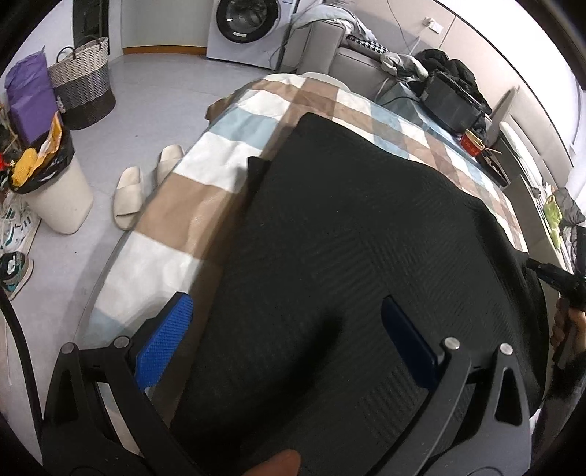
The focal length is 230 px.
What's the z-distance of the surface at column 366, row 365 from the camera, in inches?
about 5.3in

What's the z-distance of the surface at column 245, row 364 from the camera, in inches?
about 4.8in

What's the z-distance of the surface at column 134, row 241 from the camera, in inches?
about 6.5in

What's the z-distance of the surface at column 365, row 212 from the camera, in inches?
about 8.3in

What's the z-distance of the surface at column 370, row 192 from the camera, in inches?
about 9.0in

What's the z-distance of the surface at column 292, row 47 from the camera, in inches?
about 55.2in

